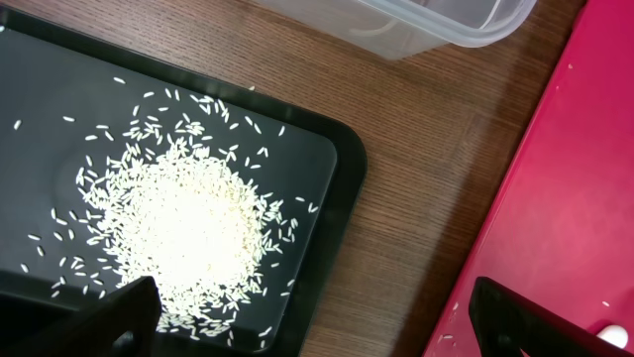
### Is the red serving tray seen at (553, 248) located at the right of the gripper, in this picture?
Yes

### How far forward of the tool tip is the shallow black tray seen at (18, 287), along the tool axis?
8.6 cm

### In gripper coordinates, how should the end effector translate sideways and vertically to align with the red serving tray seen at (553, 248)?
Right: 18.0 cm and down: 8.1 cm

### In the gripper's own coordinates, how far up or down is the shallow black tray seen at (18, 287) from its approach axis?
Down: 8.4 cm

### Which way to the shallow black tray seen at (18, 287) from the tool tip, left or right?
Left

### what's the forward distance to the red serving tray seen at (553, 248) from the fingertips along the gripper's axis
12.4 cm

